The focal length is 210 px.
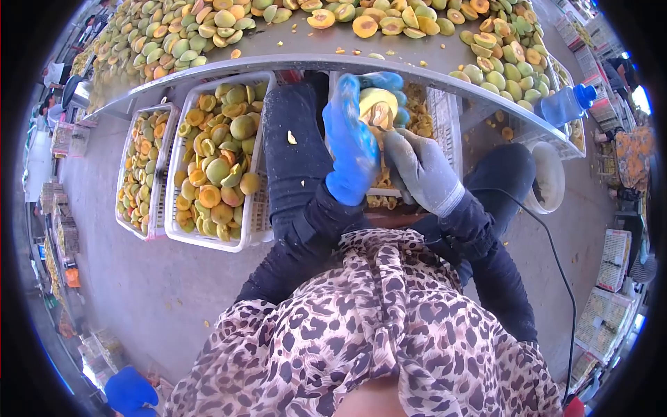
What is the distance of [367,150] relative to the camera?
20.6 cm

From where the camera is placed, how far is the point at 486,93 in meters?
0.31

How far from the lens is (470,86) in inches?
12.19

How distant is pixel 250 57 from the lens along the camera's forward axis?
0.34 meters

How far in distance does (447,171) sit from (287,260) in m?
0.22

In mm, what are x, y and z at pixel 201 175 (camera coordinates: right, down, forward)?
(-366, -82, 484)

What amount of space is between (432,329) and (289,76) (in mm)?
849

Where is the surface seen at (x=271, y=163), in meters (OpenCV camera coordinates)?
(-0.129, -0.081, 0.394)

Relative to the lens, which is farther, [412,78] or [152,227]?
[152,227]

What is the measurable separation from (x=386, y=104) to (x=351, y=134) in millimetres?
64

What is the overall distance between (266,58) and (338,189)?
1.109ft

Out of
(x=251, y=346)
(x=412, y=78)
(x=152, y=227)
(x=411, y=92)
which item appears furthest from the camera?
(x=411, y=92)

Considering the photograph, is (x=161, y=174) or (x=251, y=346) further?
(x=161, y=174)

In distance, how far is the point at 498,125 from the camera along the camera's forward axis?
2.359 feet

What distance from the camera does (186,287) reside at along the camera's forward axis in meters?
0.81

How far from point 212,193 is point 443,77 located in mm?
581

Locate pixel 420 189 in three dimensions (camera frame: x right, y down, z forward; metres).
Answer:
(0.088, -0.017, 0.217)

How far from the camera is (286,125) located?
371 millimetres

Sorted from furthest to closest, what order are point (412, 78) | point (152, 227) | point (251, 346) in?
point (152, 227)
point (412, 78)
point (251, 346)

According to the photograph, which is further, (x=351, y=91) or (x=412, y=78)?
(x=412, y=78)

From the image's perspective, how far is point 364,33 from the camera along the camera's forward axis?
363 mm

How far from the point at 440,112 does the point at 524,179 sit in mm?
325

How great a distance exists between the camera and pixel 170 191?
530mm
